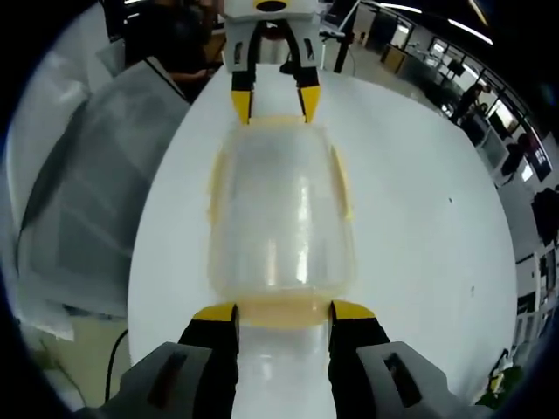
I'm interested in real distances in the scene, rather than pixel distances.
The distance of the spot at 329,72 from the spot at 214,252 is about 63.6 centimeters.
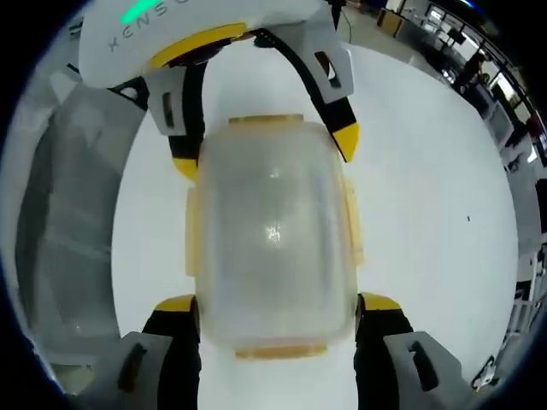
The distance of the spot at 167,127 from the spot at 251,192 is about 8.2 centimeters.
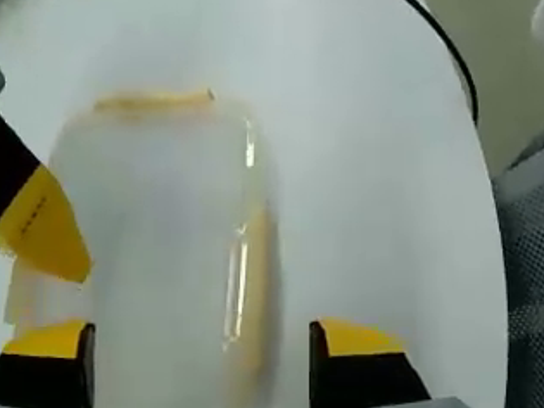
The distance of the spot at 73,270 from the spot at 123,382 is about 12.9 centimeters.
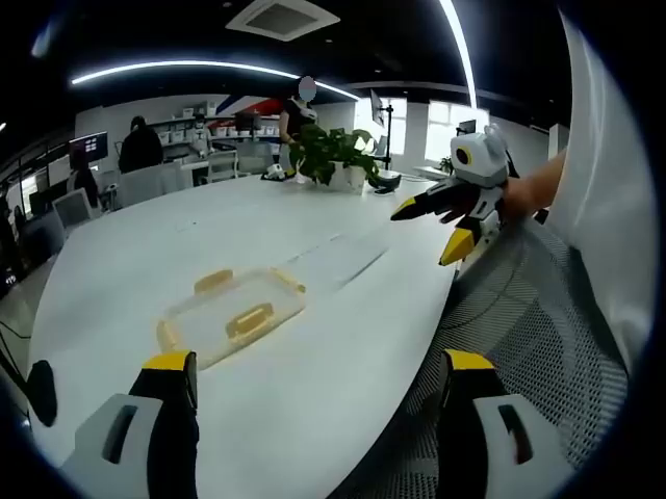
The distance of the spot at 182,273 from the spot at 338,83 is about 640.6 centimeters.
